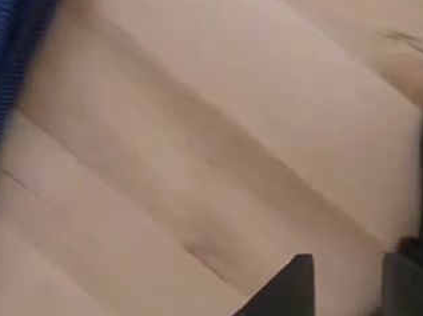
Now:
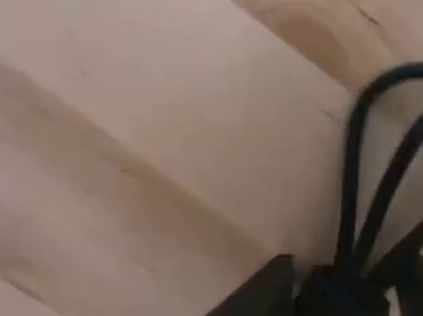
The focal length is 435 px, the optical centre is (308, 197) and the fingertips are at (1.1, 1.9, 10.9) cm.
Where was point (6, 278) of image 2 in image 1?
[202, 260]
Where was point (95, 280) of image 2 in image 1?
[260, 263]
